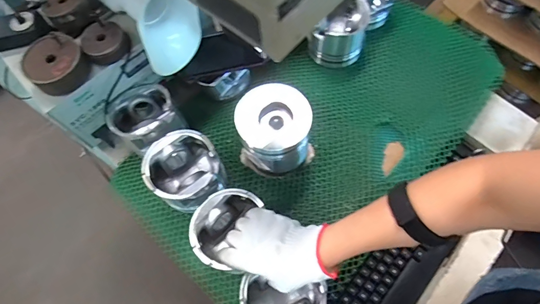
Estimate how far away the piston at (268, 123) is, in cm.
58.0
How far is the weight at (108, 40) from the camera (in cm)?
57.4
